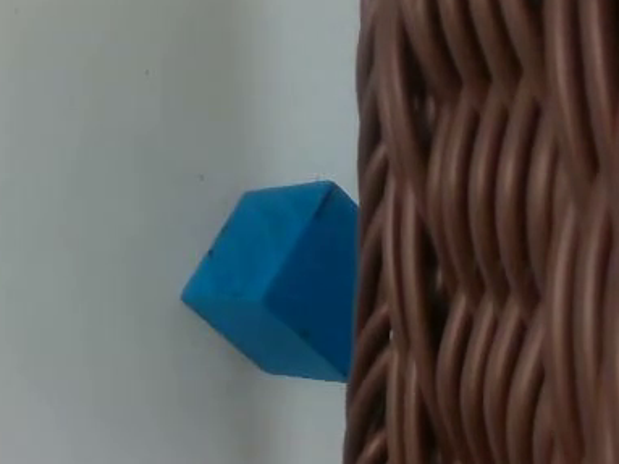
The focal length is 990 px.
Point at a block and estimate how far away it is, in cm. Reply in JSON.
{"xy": [278, 282], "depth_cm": 32.2}
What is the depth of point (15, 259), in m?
0.325
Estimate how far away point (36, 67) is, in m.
0.329
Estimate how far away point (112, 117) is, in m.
0.343
